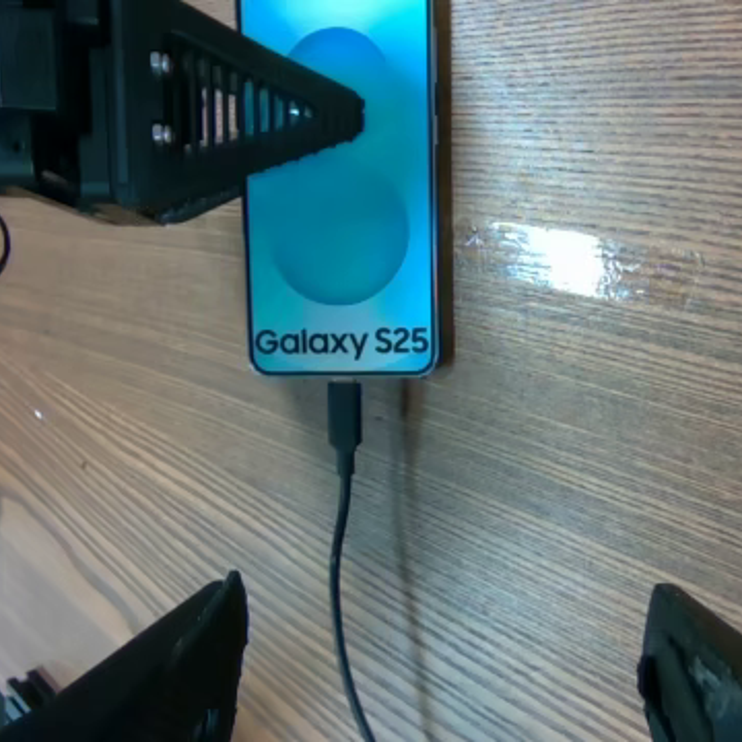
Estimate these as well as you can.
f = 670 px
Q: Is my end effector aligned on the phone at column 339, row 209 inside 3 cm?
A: Nope.
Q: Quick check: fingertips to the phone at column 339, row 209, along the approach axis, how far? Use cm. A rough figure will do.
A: 16 cm.
